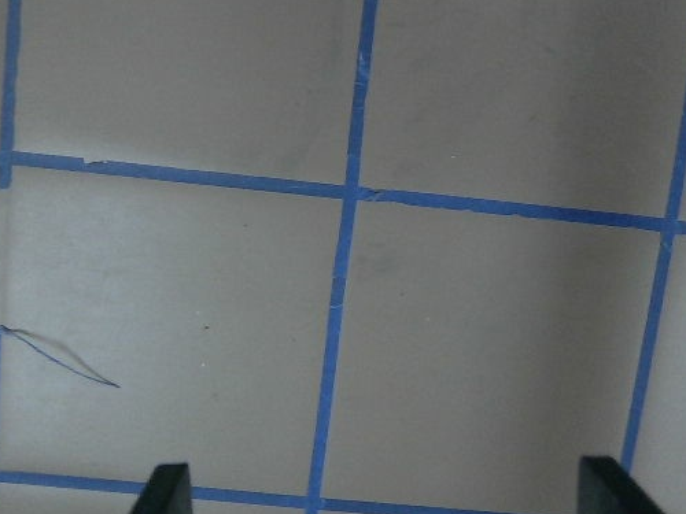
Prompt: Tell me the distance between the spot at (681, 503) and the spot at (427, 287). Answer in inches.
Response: 10.6

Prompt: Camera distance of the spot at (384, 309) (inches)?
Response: 18.7

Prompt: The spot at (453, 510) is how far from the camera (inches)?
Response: 19.8

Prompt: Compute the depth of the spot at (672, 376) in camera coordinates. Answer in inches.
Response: 19.4

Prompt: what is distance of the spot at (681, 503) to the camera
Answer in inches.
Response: 20.1

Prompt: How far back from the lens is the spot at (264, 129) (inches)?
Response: 17.8

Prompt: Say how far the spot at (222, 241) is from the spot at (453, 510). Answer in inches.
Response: 10.8

